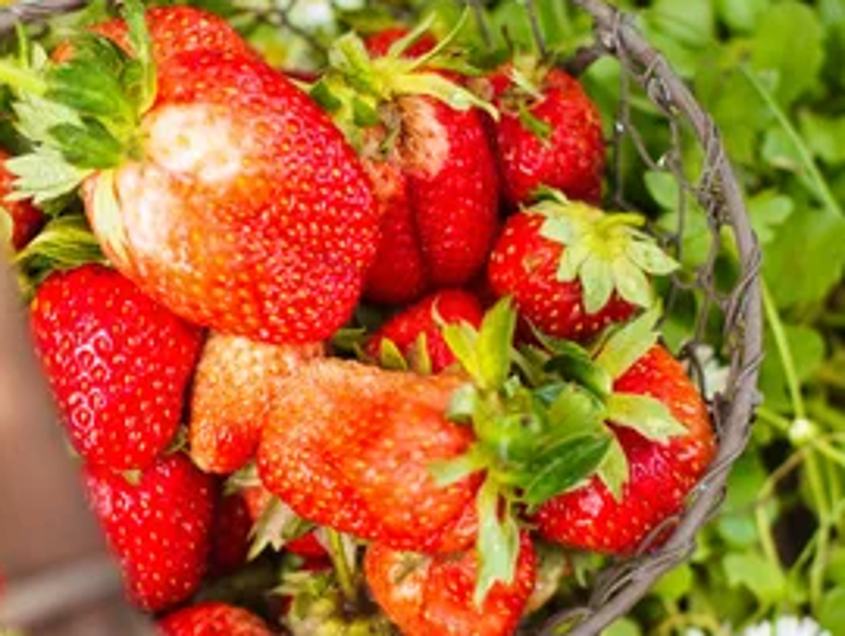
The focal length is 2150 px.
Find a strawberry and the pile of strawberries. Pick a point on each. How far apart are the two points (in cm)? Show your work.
Strawberry: pixel (204, 183), depth ≈ 33.2 cm
Pile of strawberries: pixel (201, 380), depth ≈ 36.4 cm
Difference across the image ≈ 3.0 cm
Depth difference = 36.4 − 33.2 = 3.2 cm
Straight-line distance = √(difference across the image² + depth difference²) = √(3.0² + 3.2²) = 4.4 cm
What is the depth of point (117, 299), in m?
0.355
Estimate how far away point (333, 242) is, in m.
0.340
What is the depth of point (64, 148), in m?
0.333
